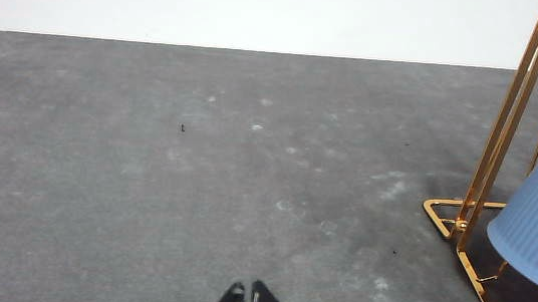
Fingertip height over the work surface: 118 mm
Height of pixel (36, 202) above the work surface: 0 mm
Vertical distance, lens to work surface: 210 mm
